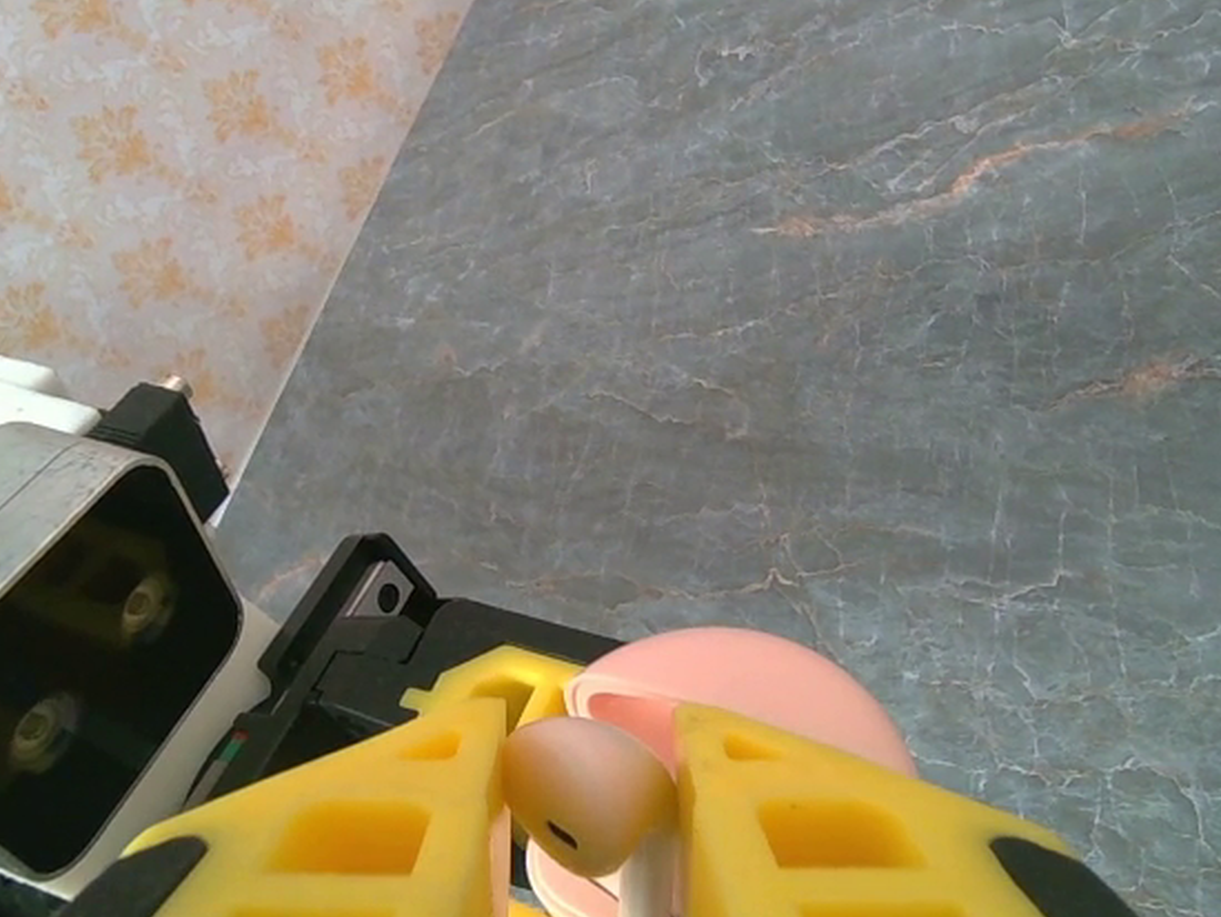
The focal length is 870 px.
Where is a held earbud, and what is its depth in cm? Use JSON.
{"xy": [582, 791], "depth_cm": 8.6}
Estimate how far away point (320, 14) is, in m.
0.679
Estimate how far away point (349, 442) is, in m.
0.579
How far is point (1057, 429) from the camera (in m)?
0.303
